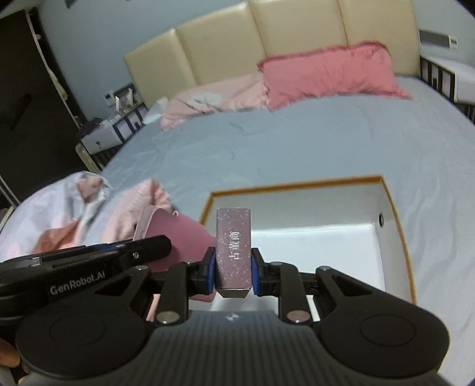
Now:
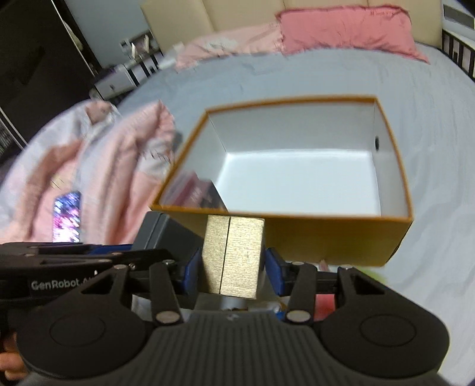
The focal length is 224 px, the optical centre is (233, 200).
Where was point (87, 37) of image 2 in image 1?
[72, 88]
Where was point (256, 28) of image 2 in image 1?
[239, 81]
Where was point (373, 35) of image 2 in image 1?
[356, 78]
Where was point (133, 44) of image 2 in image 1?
[117, 98]
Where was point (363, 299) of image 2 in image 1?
on the gripper
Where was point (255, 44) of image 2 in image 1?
[240, 99]
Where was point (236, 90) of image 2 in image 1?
[227, 156]
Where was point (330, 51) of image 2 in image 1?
[316, 101]
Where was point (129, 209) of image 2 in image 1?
hidden
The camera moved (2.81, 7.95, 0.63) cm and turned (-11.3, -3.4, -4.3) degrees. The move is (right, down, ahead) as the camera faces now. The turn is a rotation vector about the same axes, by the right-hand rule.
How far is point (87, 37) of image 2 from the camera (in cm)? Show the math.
Match in image 1: (72, 88)
Lens distortion: too large to triangulate
Estimated depth ≈ 134.5 cm
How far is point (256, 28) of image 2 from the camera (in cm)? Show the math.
Match in image 1: (239, 81)
Lens distortion: too large to triangulate
Estimated depth ≈ 93.9 cm
